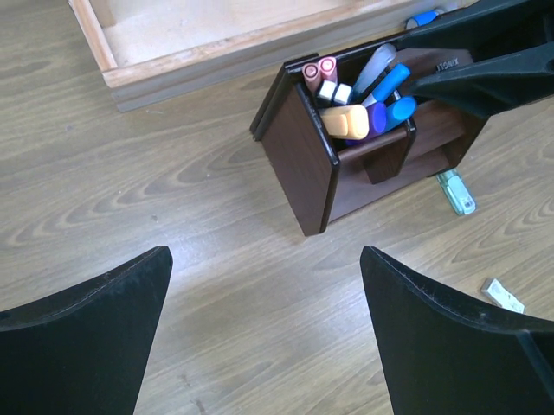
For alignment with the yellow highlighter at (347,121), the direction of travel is right.
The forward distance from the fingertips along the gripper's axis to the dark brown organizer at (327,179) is 111 mm.
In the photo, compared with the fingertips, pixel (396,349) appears lower.
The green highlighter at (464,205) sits 354 mm from the gripper's fingertips.
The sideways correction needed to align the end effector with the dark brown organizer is 45 mm right.
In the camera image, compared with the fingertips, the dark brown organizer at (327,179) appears higher.
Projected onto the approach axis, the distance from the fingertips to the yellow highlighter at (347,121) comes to 115 mm.
